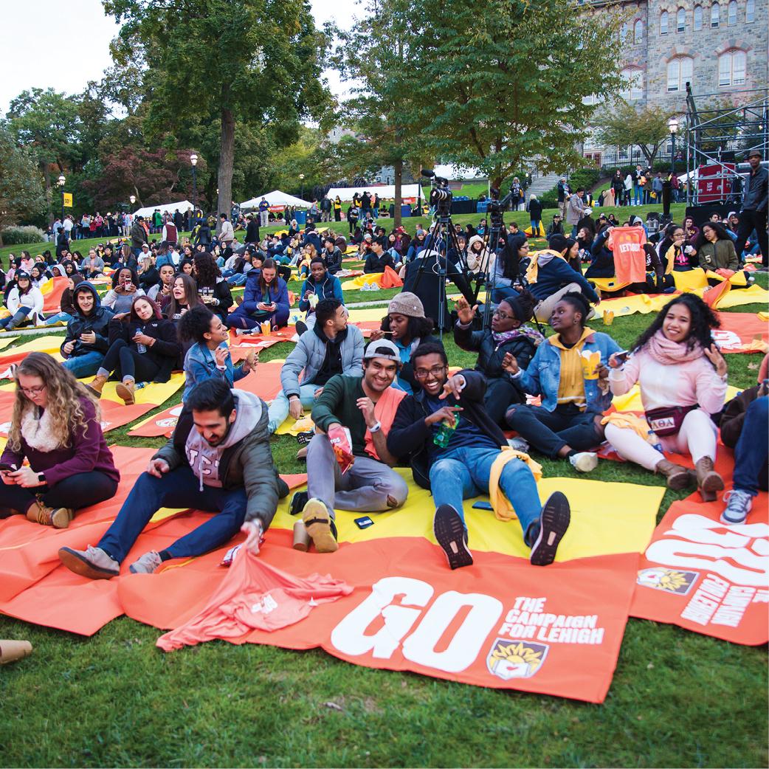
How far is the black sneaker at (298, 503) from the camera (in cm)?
452.7
